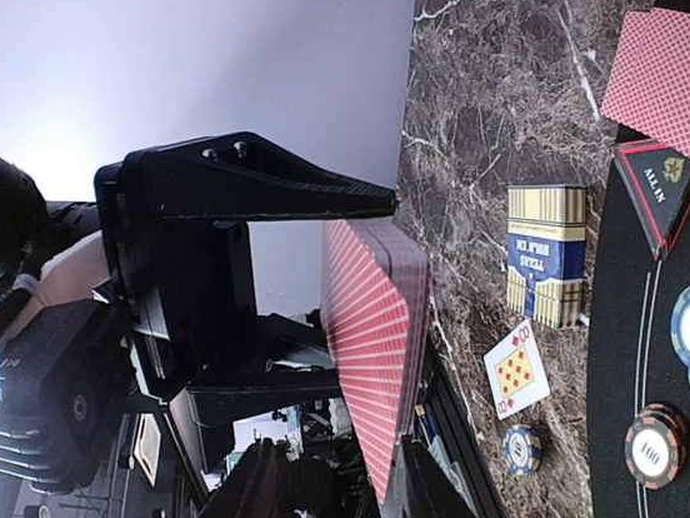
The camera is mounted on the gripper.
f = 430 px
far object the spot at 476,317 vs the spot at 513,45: spot at 476,317
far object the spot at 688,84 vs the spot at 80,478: spot at 688,84
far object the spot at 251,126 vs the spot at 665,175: spot at 251,126
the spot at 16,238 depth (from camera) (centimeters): 14.6
